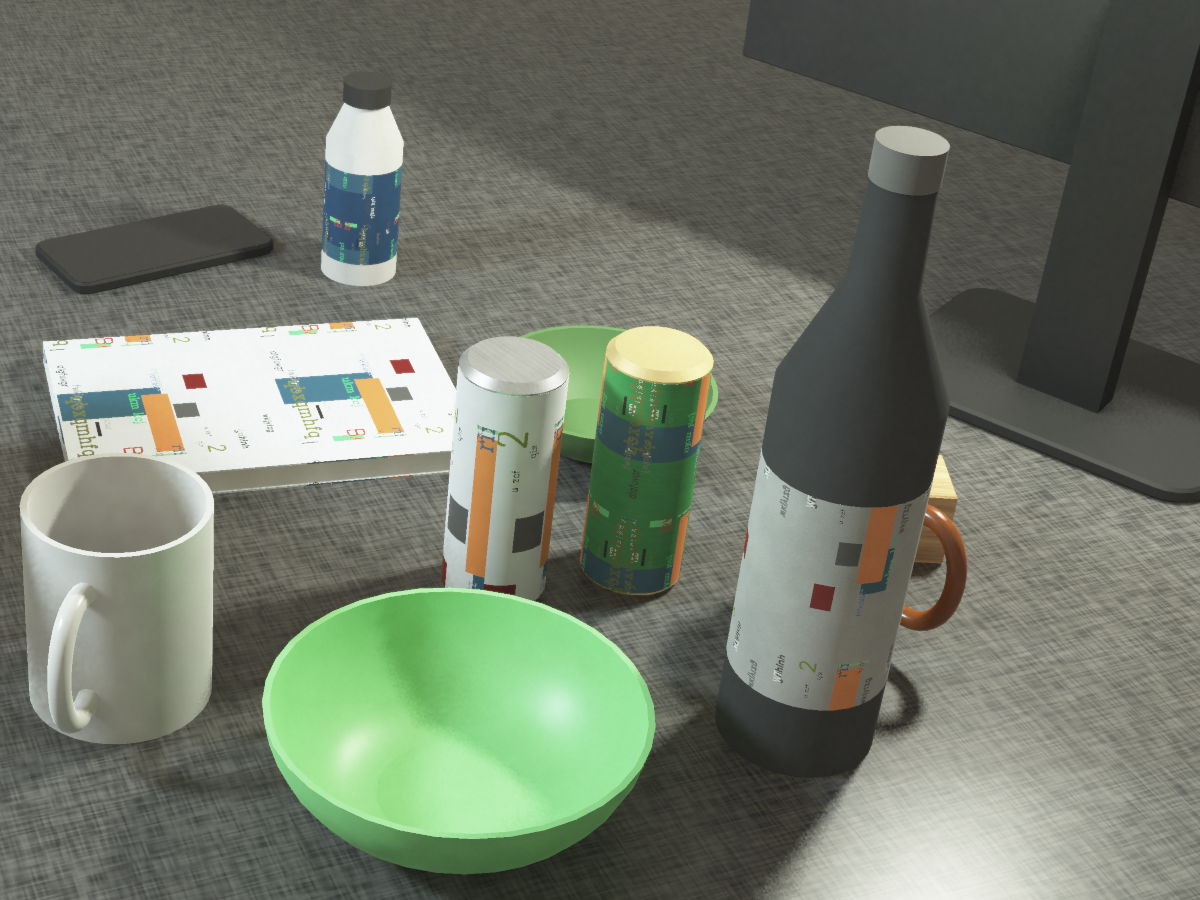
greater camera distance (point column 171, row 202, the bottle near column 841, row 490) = Point column 171, row 202.
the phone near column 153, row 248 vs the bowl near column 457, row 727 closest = The bowl.
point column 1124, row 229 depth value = 1.177 m.
